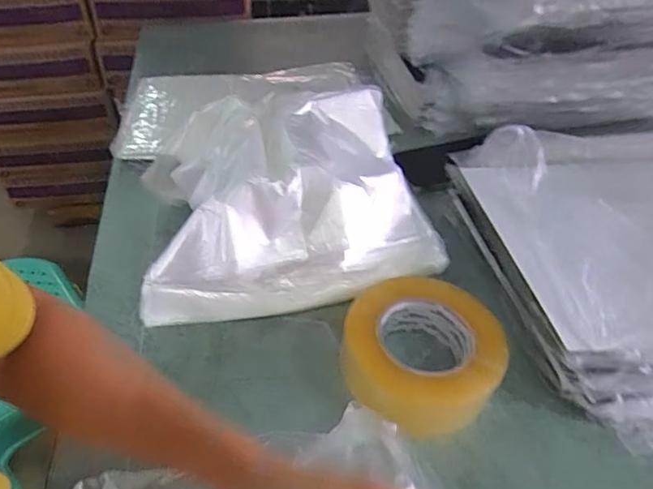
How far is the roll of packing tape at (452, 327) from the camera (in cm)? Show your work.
Endpoints: (340, 357), (509, 357)
True size ≈ 14.8 cm
Size in pixels = 509 − 340 = 169 px
Focal length ≈ 530 px
Distance = focal length × true size ÷ size in pixels = 530 × 14.8 ÷ 169 = 46.4 cm
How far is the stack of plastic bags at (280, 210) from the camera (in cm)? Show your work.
Endpoints: (138, 313), (449, 260)
True size ≈ 33.4 cm
Size in pixels = √((449 − 138)² + (313 − 260)²) = 315 px
Distance = focal length × true size ÷ size in pixels = 530 × 33.4 ÷ 315 = 56.2 cm
